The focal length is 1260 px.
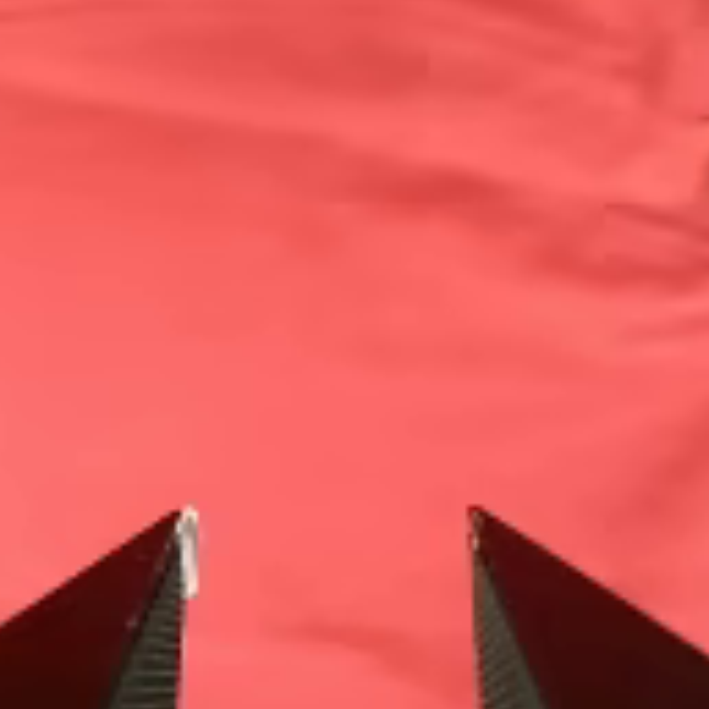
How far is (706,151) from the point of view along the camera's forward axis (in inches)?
10.80

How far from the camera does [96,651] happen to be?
122 millimetres

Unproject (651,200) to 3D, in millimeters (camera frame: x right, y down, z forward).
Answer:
(65, -34, 282)

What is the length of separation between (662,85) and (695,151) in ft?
0.054

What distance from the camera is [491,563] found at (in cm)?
15.6

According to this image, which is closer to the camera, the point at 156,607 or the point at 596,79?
the point at 156,607

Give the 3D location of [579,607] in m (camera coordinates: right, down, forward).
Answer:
(0.024, 0.027, 0.137)

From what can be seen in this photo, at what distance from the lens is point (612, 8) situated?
261mm

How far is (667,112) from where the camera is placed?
0.891 ft

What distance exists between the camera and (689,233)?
28.4cm

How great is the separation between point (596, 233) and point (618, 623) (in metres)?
0.166

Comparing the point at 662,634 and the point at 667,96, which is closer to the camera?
the point at 662,634

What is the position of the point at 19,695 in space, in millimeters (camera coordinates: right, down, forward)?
(-30, 31, 112)

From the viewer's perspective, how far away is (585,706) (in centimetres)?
12.3

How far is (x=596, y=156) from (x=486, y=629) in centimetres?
14.6

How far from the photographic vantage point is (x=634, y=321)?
0.962 ft

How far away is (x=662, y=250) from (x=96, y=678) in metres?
0.199

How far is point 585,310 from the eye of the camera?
0.964ft

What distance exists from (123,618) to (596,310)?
0.185 meters

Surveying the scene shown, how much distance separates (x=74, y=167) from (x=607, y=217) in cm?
12.5
